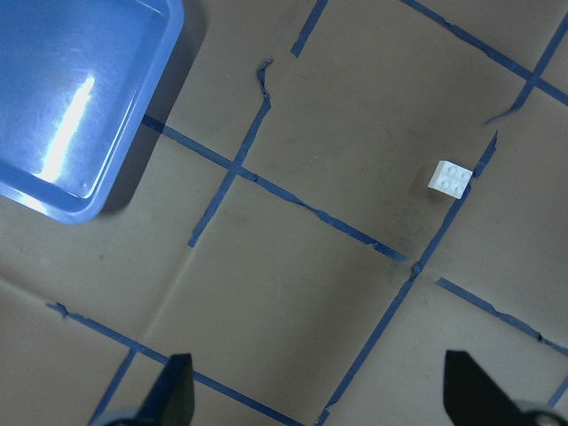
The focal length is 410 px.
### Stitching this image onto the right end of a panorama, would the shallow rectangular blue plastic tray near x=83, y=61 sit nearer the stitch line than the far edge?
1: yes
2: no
1

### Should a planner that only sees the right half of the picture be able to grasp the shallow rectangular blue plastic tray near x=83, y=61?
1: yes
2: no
2

